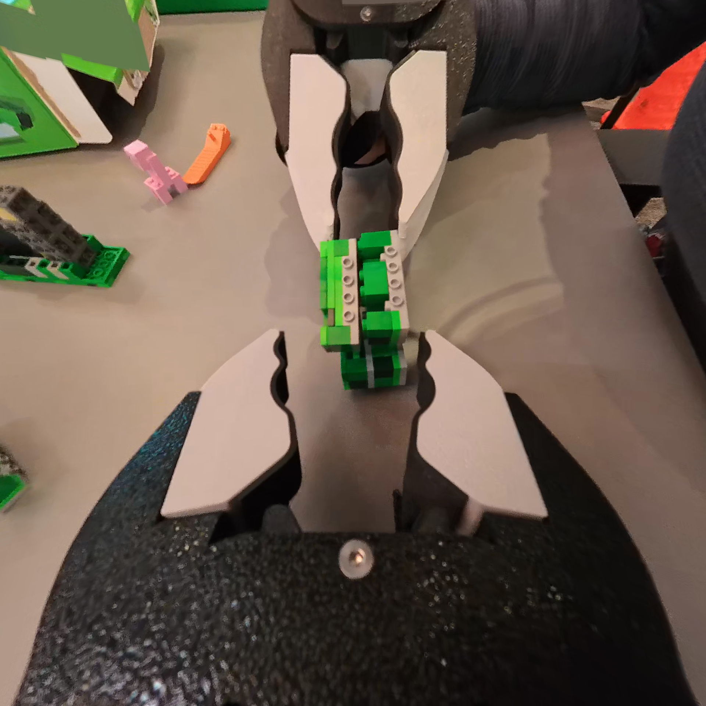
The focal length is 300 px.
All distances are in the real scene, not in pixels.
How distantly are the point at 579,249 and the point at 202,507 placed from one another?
257 mm

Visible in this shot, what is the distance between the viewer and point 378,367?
141 millimetres

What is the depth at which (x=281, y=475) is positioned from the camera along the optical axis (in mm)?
69

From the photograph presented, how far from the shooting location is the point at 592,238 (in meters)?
0.207

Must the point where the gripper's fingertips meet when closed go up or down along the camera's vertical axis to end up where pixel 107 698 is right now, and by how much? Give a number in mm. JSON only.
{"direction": "down", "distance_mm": 52}

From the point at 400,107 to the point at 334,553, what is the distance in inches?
6.74

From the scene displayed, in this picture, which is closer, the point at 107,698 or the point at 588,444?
the point at 107,698

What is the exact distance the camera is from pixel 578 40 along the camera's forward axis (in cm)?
21.8

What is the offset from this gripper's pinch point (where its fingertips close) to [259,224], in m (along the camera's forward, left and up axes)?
(0.084, 0.072, 0.090)

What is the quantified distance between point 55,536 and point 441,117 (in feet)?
0.879

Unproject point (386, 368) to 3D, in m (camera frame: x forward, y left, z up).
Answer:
(0.141, -0.016, -0.007)

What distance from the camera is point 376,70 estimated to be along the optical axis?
5.92 inches

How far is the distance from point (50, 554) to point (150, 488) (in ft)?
0.455

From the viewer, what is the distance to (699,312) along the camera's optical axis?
0.172 meters

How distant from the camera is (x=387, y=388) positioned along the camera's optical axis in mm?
167

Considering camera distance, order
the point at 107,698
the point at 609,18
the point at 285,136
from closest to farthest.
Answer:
1. the point at 107,698
2. the point at 285,136
3. the point at 609,18

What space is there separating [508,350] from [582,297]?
0.065 m

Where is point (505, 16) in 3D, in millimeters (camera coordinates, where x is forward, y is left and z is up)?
(201, -103, 229)

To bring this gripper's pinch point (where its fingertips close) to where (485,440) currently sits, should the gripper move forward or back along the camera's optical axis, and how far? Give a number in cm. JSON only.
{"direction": "back", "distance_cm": 6.8}

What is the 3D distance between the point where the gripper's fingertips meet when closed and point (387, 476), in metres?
0.072

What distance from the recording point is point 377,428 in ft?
0.516

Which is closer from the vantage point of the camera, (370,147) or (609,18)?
(370,147)

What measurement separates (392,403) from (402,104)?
0.144m

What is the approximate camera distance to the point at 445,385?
9.3 centimetres

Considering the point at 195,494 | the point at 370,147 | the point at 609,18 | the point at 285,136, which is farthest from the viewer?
the point at 609,18

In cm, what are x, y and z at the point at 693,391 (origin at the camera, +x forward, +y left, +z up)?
(15.8, -18.2, -2.0)
